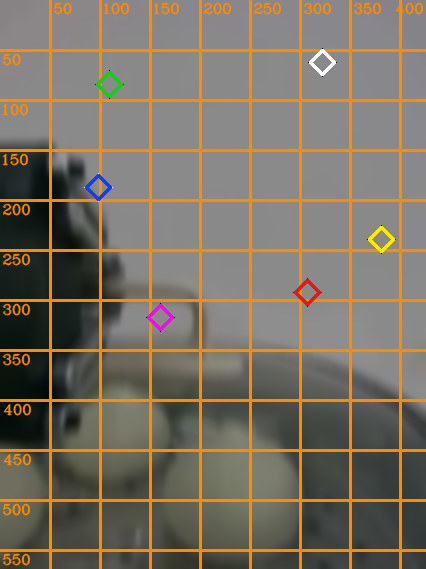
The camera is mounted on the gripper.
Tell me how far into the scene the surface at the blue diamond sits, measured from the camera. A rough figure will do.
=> ~504 mm.
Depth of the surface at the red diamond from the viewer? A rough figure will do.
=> ~520 mm.
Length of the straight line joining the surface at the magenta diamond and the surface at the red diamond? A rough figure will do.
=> ~203 mm.
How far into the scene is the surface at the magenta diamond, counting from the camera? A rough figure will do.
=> ~530 mm.
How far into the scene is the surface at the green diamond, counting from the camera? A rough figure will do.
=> ~485 mm.
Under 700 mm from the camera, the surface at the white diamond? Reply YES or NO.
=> YES.
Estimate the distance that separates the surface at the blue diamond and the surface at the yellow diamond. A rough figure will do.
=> ~384 mm.
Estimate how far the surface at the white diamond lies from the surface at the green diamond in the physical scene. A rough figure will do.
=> ~277 mm.
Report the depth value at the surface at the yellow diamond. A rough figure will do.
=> ~510 mm.
